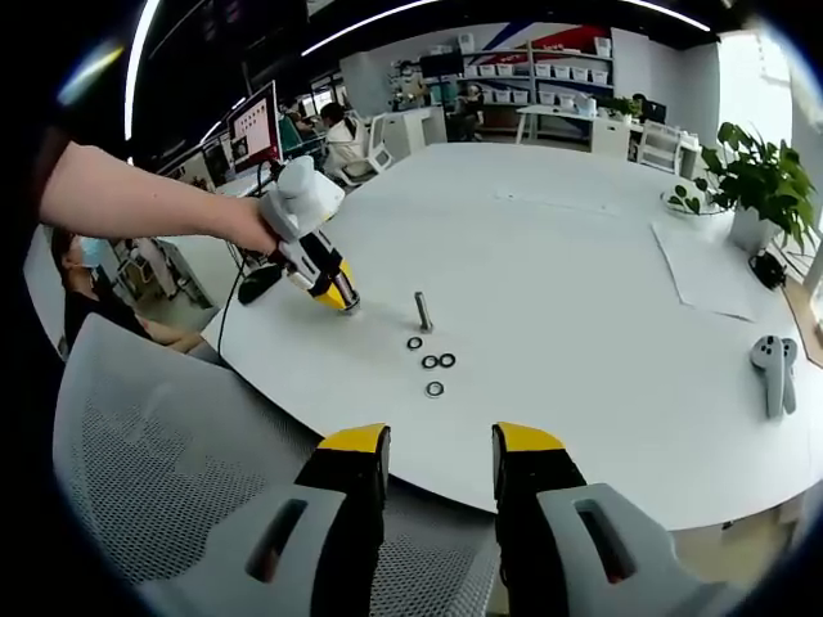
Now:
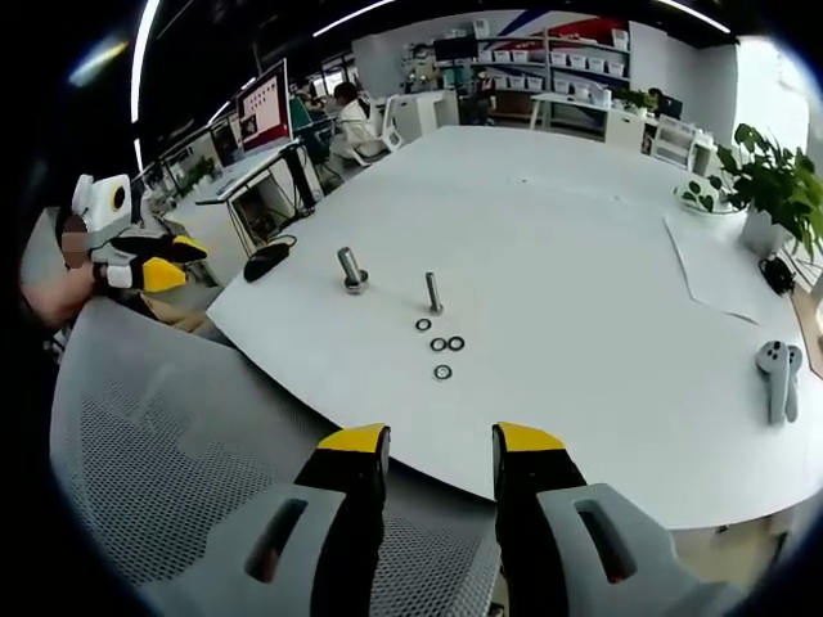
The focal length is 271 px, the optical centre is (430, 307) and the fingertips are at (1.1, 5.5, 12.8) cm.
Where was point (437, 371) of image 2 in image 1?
[429, 388]
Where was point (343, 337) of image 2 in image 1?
[337, 357]
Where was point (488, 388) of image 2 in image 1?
[480, 400]
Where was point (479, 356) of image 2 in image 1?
[470, 370]
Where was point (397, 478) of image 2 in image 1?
[395, 493]
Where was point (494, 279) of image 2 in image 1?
[483, 295]
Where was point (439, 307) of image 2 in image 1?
[429, 326]
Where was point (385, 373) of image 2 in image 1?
[378, 391]
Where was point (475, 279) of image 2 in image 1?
[464, 295]
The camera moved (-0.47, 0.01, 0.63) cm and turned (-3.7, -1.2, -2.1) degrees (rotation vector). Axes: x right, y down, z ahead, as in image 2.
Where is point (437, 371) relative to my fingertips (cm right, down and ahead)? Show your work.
Same point in image 1: (429, 388)
Lens distortion: small
With the camera's turn undone = (429, 388) rotated by (3.7, 1.2, 2.1) degrees = (432, 369)
Parallax in x = 432 − 437 = -5 px, too small to triangulate
Estimated depth ≈ 28.0 cm
Right of the camera ≈ 0.7 cm
Down from the camera ≈ 6.8 cm
Offset = (right, down, depth) − fingertips = (0.7, 6.8, 28.0) − (1.1, 5.5, 12.8) = (-0.4, 1.3, 15.2) cm
Is that point where the fingertips would close? no
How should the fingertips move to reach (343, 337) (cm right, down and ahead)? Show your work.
Same point in image 1: (337, 357)
Lens distortion: small
With the camera's turn undone = (337, 357) rotated by (3.7, 1.2, 2.1) degrees = (343, 336)
Parallax in y = 336 − 337 = -1 px, too small to triangulate
Estimated depth ≈ 33.2 cm
Right of the camera ≈ -11.0 cm
Down from the camera ≈ 3.9 cm
Offset = (right, down, depth) − fingertips = (-11.0, 3.9, 33.2) − (1.1, 5.5, 12.8) = (-12.1, -1.6, 20.4) cm
Is that point where the fingertips would close? no
